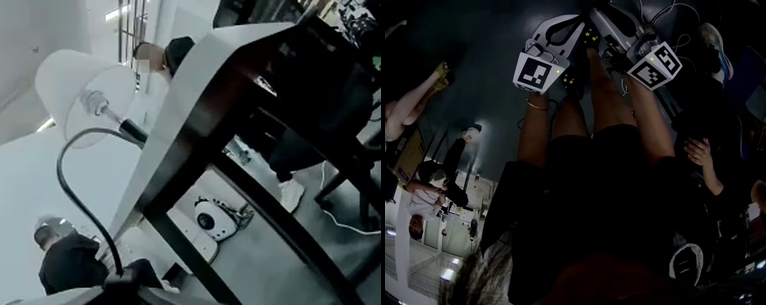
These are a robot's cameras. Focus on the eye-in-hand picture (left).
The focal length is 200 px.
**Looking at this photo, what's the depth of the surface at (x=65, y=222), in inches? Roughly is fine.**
That's 67 in.

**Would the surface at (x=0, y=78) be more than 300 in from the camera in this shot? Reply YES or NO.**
NO

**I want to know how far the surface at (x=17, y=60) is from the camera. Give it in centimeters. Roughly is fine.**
The depth is 345 cm.

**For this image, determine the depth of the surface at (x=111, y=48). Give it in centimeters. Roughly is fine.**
Roughly 489 cm from the viewpoint.

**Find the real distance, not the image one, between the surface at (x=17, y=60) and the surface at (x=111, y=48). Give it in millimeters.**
2404 mm

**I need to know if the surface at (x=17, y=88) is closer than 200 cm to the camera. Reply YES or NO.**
NO

